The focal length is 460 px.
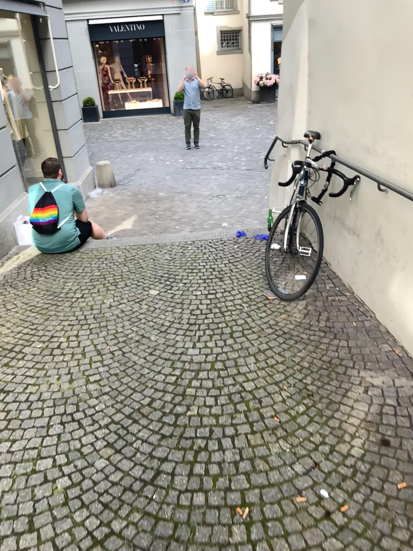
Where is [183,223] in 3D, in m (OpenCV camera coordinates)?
(-0.24, -0.49, 4.95)

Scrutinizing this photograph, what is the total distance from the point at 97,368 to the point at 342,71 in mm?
2454

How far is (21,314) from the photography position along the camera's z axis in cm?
324

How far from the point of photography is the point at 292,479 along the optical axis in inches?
70.4

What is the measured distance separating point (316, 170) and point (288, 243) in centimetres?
77

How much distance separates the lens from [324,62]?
3.40m

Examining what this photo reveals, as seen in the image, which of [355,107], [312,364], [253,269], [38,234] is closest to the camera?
[312,364]

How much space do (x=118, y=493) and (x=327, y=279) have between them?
2253mm

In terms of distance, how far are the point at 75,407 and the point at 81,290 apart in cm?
143

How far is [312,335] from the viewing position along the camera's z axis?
2.73 metres

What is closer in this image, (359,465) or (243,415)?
(359,465)

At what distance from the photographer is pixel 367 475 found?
5.82ft

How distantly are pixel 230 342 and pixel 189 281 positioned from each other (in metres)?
0.96

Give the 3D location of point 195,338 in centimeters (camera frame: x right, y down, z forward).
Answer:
(-6, 42, 283)

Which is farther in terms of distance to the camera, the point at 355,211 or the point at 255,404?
the point at 355,211

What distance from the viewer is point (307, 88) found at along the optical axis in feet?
13.0

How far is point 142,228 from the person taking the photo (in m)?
4.90

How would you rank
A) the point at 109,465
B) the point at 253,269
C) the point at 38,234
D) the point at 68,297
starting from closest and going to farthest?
the point at 109,465
the point at 68,297
the point at 253,269
the point at 38,234

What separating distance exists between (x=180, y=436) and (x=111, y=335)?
1.04 m

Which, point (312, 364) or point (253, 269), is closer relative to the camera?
point (312, 364)

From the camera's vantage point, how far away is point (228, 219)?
499cm

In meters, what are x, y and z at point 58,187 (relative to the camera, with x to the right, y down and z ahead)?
(-1.37, -0.76, 4.28)

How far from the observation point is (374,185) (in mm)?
2658
